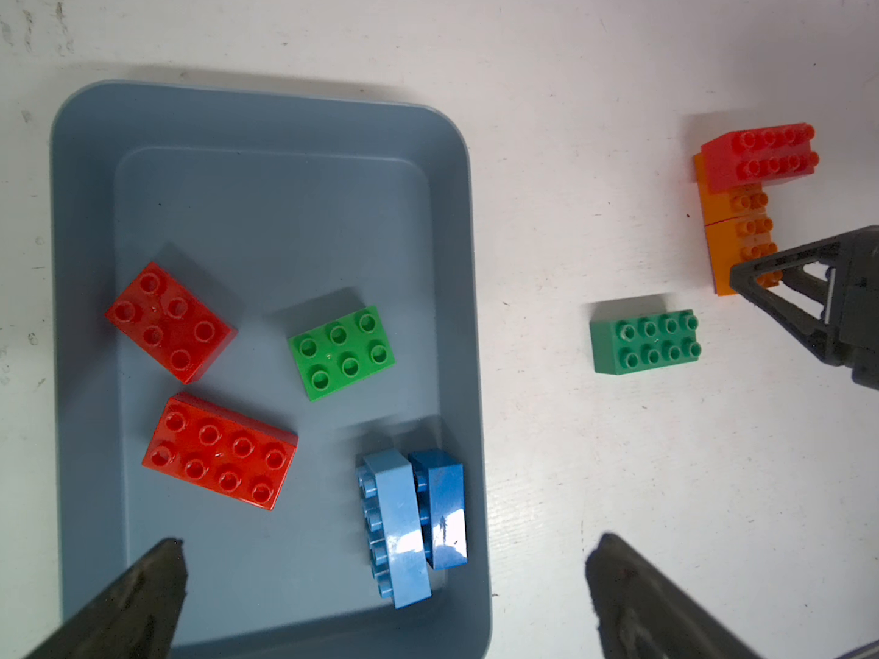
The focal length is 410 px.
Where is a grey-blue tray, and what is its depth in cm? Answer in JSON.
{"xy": [298, 204], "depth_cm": 22.8}
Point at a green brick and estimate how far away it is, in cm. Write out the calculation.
Location: (343, 351)
Opposite edges: (299, 370), (385, 335)
Size in the image = √((385 − 299)² + (370 − 335)²) = 93 px
Real size ≈ 4.7 cm
Depth = focal length × real size / size in the image = 410 × 4.7 / 93 = 20.7 cm
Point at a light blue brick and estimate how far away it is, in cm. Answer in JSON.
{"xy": [383, 473], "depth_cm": 20.0}
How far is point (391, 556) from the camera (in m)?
0.200
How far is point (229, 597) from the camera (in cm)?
21.3
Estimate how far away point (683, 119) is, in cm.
29.2
